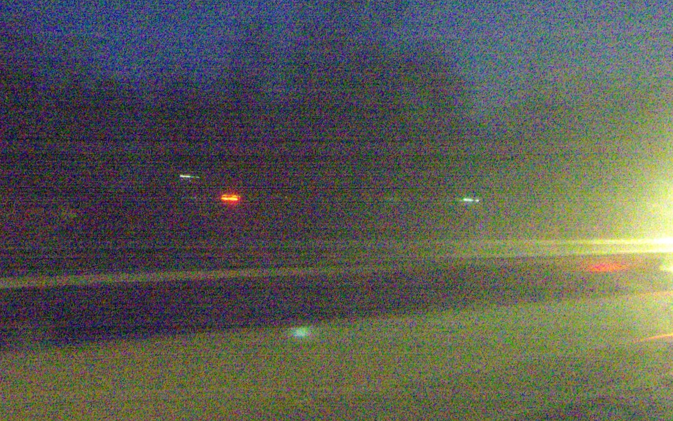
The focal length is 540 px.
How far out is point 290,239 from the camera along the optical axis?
24.2 m

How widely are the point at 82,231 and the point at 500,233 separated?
89.0 feet

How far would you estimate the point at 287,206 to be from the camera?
35862 mm

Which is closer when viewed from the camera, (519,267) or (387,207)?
(519,267)

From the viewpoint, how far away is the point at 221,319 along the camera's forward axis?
4926 mm

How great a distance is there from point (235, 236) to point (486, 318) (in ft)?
63.0

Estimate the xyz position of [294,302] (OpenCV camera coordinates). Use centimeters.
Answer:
(-42, 89, 537)

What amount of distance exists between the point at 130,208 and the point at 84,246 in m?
4.81

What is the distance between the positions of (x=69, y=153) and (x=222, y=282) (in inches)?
1081

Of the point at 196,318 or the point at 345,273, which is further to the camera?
the point at 345,273

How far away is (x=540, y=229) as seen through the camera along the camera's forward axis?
40.7 m

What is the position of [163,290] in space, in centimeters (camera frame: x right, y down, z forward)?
(-152, 67, 465)

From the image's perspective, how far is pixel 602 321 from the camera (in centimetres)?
509

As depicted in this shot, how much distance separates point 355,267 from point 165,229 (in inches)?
851

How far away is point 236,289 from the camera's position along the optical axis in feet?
16.5

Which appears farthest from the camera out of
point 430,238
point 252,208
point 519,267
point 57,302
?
point 252,208

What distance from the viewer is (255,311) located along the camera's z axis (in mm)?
5111

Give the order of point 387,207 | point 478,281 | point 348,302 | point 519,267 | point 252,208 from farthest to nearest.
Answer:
point 387,207 > point 252,208 > point 519,267 > point 478,281 > point 348,302

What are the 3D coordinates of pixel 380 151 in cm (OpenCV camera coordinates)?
(295, -391, 3743)

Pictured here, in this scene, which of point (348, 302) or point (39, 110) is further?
point (39, 110)

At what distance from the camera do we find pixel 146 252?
21.3 m

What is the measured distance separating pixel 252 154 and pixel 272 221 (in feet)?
55.8

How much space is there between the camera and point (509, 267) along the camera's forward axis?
7192 mm
